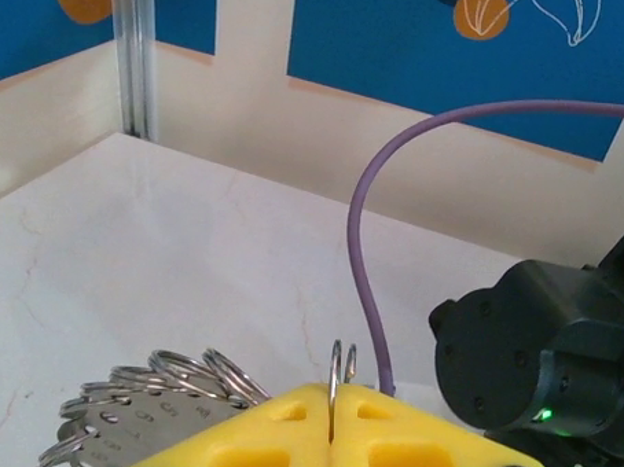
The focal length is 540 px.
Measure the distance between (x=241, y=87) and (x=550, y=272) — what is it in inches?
24.97

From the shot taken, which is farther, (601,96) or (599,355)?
(601,96)

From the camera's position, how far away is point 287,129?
77.5 centimetres

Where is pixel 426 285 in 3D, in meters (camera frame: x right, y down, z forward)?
(0.129, 0.058, 0.609)

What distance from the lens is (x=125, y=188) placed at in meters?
0.69

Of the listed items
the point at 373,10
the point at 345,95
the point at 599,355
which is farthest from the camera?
the point at 345,95

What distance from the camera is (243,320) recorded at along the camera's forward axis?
531mm

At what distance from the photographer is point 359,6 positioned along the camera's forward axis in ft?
2.13

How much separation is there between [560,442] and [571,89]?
49.4cm

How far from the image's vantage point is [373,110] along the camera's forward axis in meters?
0.71

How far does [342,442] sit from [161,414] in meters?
0.08

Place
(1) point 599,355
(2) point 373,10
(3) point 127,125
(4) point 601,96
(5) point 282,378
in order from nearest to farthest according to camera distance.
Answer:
(1) point 599,355
(5) point 282,378
(4) point 601,96
(2) point 373,10
(3) point 127,125

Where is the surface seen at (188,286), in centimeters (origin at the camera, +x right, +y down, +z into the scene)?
(-12.6, 5.4, 56.2)

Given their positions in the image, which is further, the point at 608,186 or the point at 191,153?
the point at 191,153

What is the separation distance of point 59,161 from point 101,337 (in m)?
0.34

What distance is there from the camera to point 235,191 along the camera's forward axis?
713 mm

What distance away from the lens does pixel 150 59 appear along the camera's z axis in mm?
791

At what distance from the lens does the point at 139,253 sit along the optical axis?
59.1 cm

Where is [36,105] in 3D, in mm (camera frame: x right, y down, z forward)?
(-340, -159, 665)

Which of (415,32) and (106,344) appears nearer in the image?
(106,344)

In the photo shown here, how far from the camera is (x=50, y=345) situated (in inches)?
18.89

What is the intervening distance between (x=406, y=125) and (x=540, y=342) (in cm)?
55.6

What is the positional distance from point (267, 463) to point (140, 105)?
2.702 feet
